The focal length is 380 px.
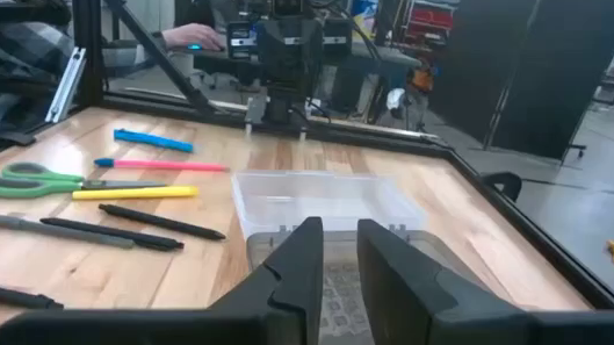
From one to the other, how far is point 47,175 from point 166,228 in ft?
0.568

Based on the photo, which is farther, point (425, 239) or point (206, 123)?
point (206, 123)

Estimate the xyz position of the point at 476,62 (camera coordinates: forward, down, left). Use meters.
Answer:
(4.346, -1.283, -1.969)

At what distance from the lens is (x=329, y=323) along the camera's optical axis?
0.318 m

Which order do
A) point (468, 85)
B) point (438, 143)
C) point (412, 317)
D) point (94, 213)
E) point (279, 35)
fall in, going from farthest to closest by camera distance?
point (468, 85), point (438, 143), point (279, 35), point (94, 213), point (412, 317)

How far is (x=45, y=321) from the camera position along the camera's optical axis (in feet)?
0.114

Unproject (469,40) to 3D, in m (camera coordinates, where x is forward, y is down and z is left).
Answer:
(4.453, -1.580, -1.937)

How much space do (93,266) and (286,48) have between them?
37.7 cm

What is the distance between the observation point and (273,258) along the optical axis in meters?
0.079

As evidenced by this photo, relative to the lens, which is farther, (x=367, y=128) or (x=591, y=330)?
(x=367, y=128)

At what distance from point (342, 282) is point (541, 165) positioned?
4328 mm

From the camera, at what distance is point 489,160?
3.776 metres

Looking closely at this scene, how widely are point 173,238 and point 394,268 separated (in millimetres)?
355

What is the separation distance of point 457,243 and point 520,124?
4.170 m

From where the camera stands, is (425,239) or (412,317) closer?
(412,317)

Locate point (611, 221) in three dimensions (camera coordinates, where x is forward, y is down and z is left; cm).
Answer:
(292.0, 38.0, -237.2)

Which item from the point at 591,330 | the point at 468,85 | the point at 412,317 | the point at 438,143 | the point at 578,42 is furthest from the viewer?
the point at 468,85

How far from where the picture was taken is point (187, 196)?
47.0cm

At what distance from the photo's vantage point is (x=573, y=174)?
151.13 inches

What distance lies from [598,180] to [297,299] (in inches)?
188.16

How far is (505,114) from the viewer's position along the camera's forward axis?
401.2 centimetres

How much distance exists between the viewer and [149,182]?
0.484m

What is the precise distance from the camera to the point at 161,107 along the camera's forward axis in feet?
2.401
